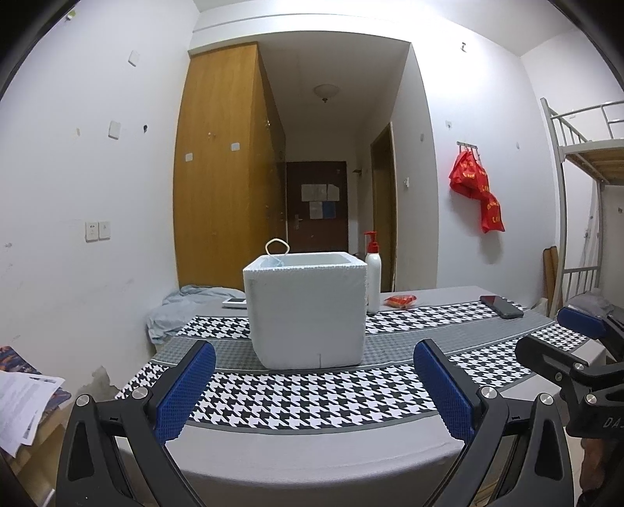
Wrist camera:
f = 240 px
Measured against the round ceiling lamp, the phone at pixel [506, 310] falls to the right in the image.
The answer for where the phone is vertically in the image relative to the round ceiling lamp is down.
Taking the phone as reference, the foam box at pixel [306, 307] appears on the left side in the photo.
